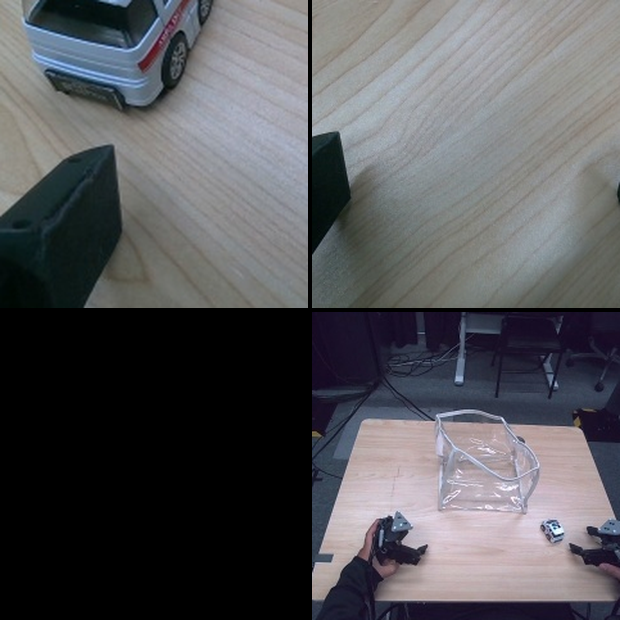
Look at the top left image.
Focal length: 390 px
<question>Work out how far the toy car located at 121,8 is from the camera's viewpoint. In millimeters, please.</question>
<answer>98 mm</answer>
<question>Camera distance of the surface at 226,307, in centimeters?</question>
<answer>9 cm</answer>
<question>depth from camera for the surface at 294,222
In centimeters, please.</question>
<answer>10 cm</answer>
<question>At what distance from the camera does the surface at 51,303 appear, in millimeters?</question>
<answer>66 mm</answer>
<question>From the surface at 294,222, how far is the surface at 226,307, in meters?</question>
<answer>0.03 m</answer>
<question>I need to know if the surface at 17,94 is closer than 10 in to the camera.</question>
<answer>yes</answer>
